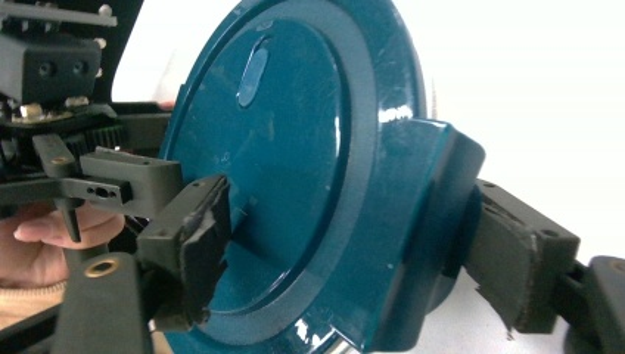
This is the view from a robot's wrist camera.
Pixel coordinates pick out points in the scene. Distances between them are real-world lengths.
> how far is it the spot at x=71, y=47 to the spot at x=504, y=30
Approximately 21.5 cm.
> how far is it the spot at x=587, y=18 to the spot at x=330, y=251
Approximately 11.9 cm.
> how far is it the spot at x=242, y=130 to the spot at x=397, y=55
Approximately 6.4 cm.
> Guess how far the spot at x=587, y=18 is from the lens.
10.9 cm, roughly.
